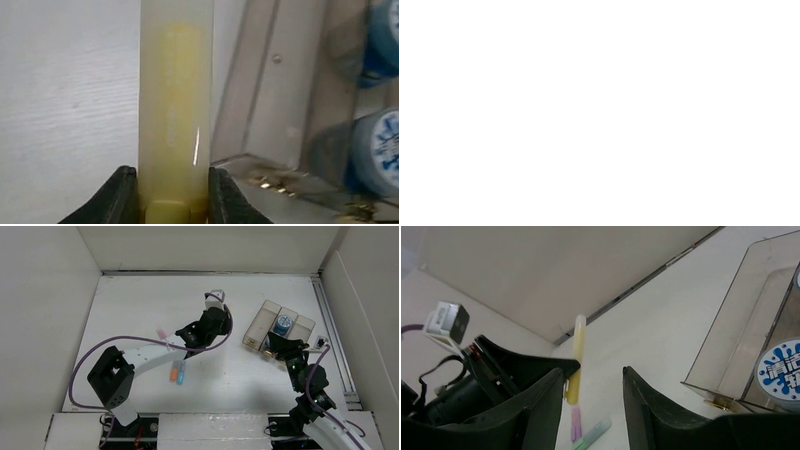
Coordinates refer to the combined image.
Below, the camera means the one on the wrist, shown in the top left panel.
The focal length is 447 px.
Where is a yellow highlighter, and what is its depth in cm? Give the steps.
Position in the image: (175, 133)
Edges: (139, 147), (209, 148)
Span in pixels = √((209 − 139)² + (148 − 147)²) = 70 px
Real span ≈ 2.2 cm
Depth = focal length × real span ÷ span in pixels = 447 × 2.2 ÷ 70 = 14.0 cm
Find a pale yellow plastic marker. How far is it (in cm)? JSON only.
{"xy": [175, 65], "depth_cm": 13.9}
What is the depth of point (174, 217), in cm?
13.6
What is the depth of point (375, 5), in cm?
35.7
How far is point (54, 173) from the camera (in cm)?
29.6
